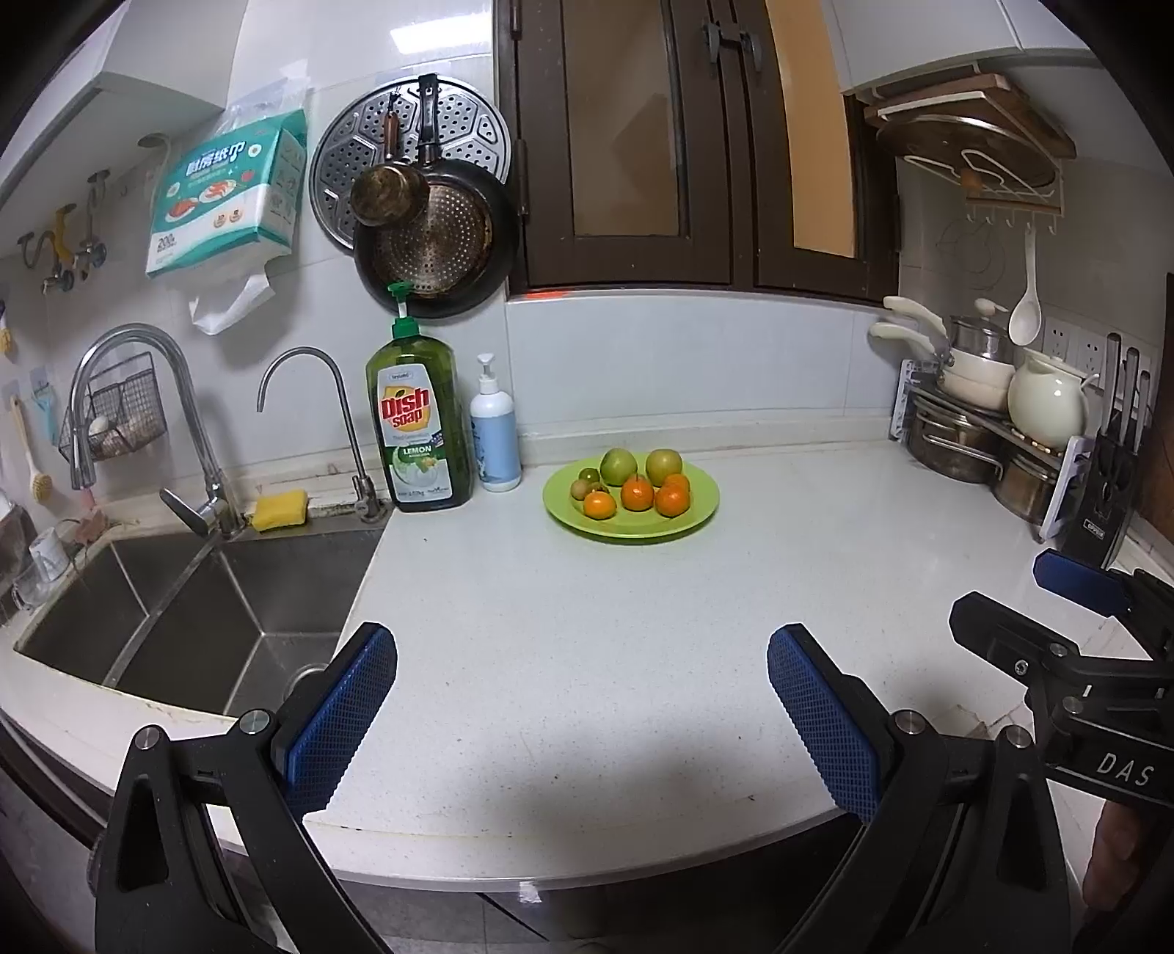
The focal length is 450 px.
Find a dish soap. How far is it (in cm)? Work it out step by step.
Pixel: (491, 412)
Edge pixels: (471, 425), (515, 420)
Size in the image = √((515 − 471)² + (425 − 420)²) = 44 px
Physical size ≈ 5.8 cm
Depth = focal length × physical size / size in the image = 450 × 5.8 / 44 = 59.3 cm
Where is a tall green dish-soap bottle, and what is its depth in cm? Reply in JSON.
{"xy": [413, 369], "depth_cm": 48.8}
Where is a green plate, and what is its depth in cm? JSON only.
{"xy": [629, 525], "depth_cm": 52.0}
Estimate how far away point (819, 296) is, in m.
0.688
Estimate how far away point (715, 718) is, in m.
0.291
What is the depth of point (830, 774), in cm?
6.9
